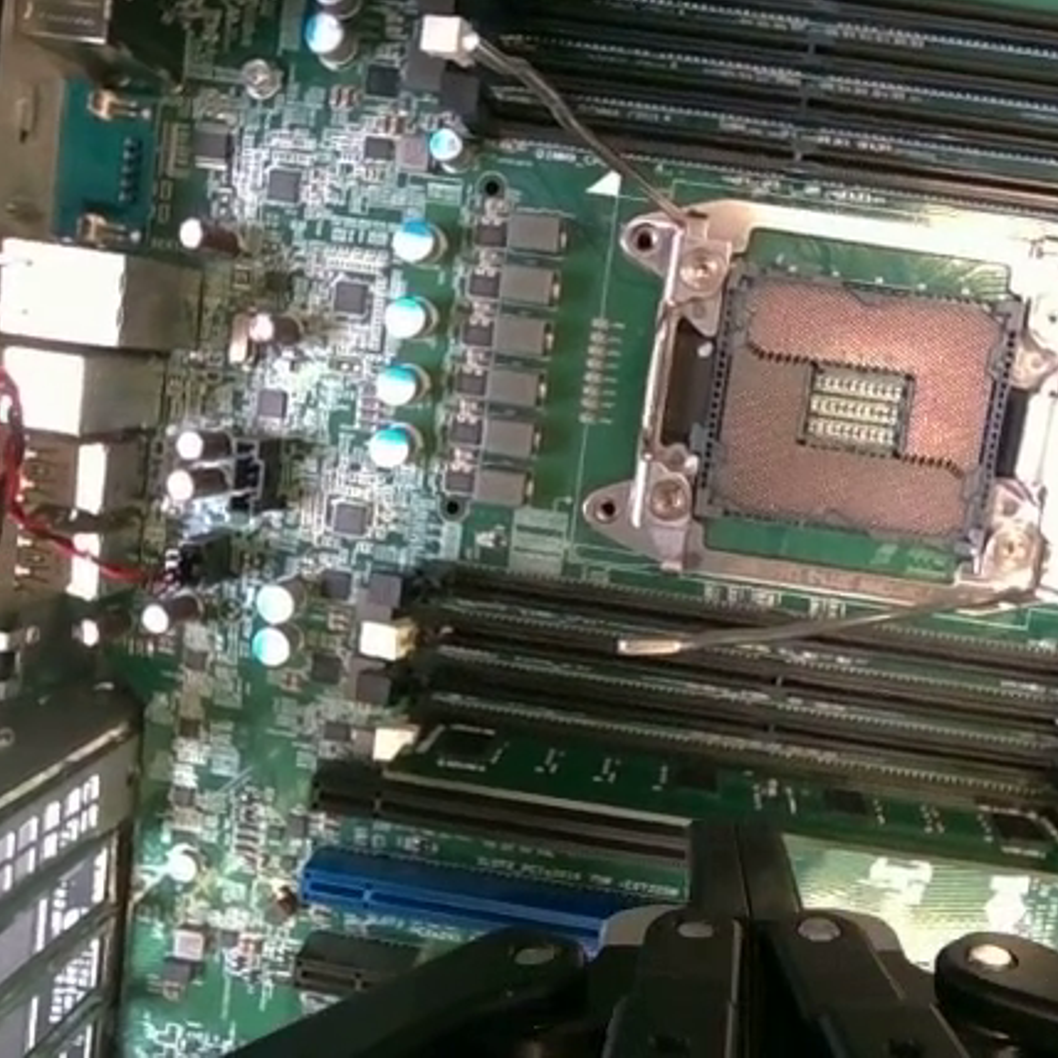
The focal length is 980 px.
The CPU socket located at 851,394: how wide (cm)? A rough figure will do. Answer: 6 cm, roughly.
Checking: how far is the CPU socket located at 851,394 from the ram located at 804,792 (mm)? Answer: They're about 82 mm apart.
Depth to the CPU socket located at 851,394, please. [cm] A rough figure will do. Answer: Roughly 20 cm.
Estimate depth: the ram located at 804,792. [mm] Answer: Looks like 199 mm.
